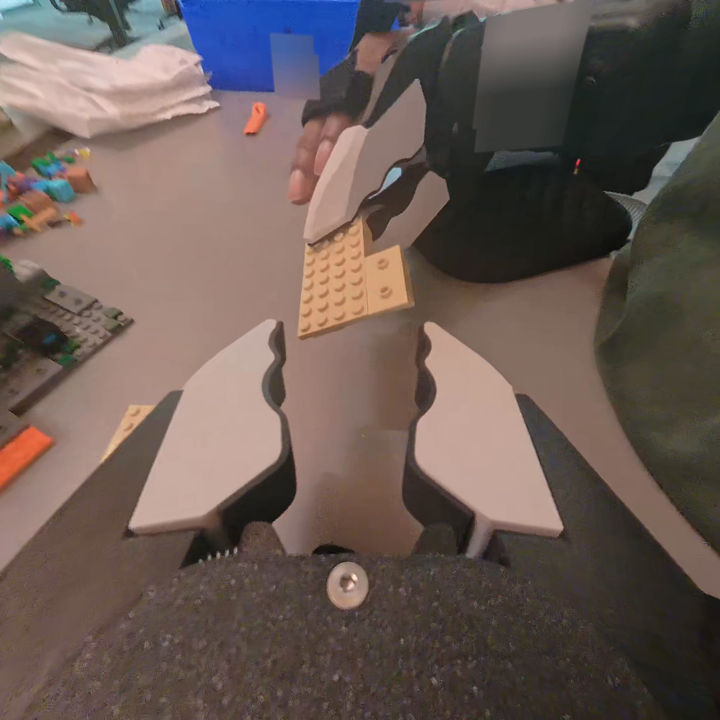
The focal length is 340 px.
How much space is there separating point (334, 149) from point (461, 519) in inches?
6.40

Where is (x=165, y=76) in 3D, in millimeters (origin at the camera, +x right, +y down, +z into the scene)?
(-258, -377, 437)

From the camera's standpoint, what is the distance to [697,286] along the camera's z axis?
0.591ft

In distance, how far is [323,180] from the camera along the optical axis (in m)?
0.158

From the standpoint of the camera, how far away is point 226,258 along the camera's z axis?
0.892 ft

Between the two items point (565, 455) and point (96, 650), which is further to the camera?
point (565, 455)

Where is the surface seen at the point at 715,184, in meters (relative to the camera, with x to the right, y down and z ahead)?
(0.191, -0.095, 0.185)

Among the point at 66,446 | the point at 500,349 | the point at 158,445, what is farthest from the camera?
the point at 500,349

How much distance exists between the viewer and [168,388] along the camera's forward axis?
0.662 feet

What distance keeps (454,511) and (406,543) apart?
0.107 metres

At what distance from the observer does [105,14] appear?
7.223ft

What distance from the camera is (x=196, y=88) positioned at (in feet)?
1.491

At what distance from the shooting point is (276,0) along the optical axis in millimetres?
415

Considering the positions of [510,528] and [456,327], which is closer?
[510,528]

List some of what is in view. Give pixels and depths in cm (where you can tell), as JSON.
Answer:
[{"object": "blue bin", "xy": [264, 34]}, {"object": "loose tan plate", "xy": [129, 425]}, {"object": "tan plate assembly", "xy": [345, 281], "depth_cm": 14.6}]

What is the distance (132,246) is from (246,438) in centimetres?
28.3

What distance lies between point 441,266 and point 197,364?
0.615 feet

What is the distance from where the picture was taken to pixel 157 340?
0.730 ft
